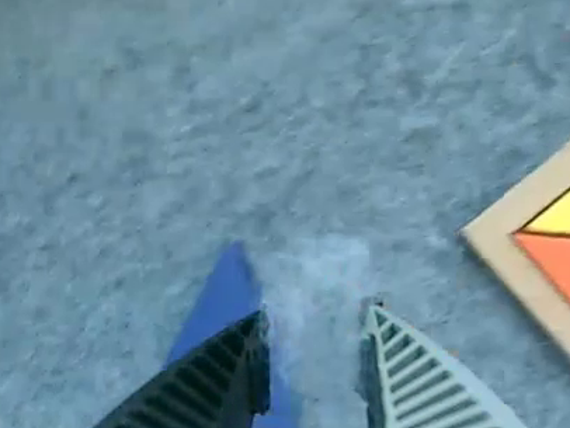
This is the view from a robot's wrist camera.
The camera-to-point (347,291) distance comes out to 7 inches.
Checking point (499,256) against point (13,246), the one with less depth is point (499,256).
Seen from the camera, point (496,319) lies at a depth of 7 inches.
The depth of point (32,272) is 8 inches.
